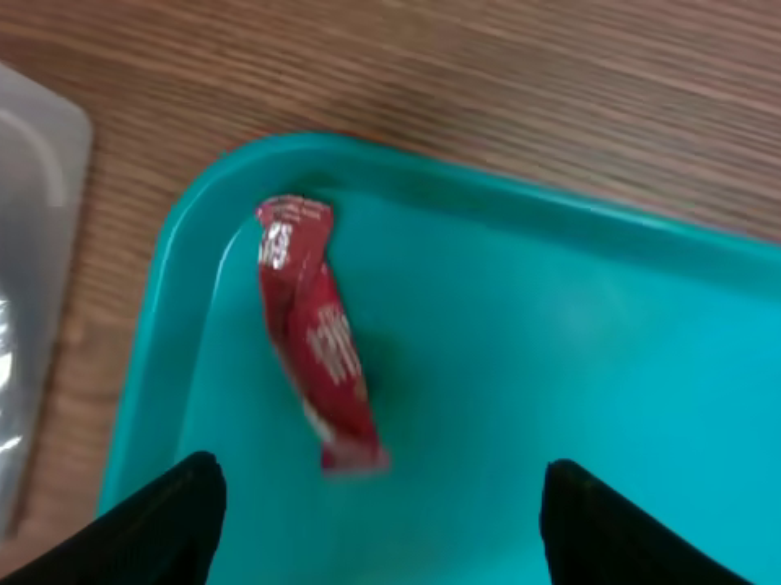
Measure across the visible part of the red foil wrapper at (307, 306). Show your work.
Real span ~ 8.8 cm
Edges: (282, 195), (345, 472)
Span in pixels = sqrt((345 - 282)**2 + (472 - 195)**2) = 284 px
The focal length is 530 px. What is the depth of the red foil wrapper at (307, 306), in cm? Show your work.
Depth = focal length * real span / span in pixels = 530 * 8.8 / 284 = 16.4 cm
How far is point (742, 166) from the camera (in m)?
0.159
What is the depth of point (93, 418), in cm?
18.5
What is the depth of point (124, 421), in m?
0.162
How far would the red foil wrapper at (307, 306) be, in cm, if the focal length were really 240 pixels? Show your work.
Depth = focal length * real span / span in pixels = 240 * 8.8 / 284 = 7.4 cm
